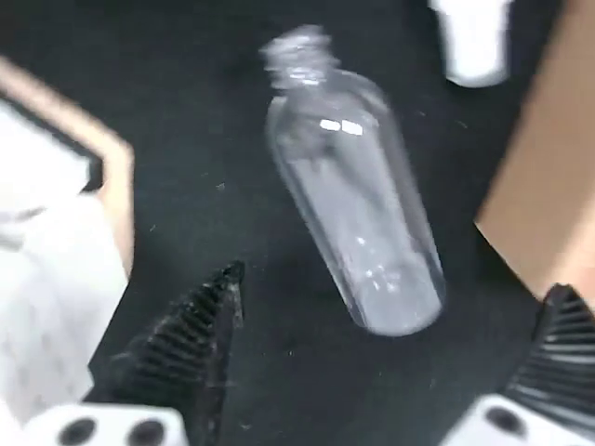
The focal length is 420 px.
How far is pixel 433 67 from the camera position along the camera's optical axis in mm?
155

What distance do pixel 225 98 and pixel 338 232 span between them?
0.236 ft

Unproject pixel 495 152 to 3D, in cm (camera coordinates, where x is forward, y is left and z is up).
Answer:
(16.7, -7.6, 2.8)

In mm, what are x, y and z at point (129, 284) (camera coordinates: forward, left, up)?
(191, 79, -28)

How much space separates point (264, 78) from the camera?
0.155 m

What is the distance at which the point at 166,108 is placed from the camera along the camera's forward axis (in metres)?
0.160

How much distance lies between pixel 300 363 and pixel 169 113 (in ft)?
0.452

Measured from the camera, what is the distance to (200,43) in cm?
14.9

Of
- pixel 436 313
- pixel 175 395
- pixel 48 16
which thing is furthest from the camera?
pixel 436 313

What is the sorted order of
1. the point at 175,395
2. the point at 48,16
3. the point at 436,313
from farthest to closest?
the point at 436,313
the point at 48,16
the point at 175,395

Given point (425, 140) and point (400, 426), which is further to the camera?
point (400, 426)

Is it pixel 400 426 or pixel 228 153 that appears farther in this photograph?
pixel 400 426

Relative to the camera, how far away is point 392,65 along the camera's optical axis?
15.5 centimetres

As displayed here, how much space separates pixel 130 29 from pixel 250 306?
0.125 m

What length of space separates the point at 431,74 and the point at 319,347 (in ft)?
0.451

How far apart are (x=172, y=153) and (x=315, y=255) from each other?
7.5 centimetres

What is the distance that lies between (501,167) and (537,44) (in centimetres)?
4.7

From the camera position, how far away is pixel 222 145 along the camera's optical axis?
0.165 meters

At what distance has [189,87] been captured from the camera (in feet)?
0.514

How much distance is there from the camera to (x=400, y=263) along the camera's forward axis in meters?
0.190

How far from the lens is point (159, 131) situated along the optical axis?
0.163 meters

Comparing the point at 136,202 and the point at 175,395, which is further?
the point at 136,202

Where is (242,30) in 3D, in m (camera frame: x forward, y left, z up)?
(0.147, 0.022, 0.068)
